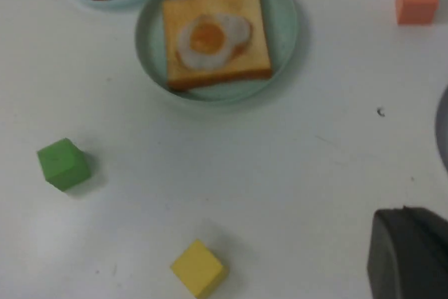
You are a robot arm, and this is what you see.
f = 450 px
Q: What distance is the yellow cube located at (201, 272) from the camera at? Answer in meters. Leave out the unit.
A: 0.394
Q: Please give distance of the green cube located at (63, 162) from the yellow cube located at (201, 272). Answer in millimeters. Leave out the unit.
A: 179
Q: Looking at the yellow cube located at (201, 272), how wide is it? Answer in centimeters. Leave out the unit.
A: 4.3
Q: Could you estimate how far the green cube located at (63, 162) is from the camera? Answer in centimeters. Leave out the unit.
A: 45.6
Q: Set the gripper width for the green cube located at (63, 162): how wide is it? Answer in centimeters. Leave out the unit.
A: 4.3
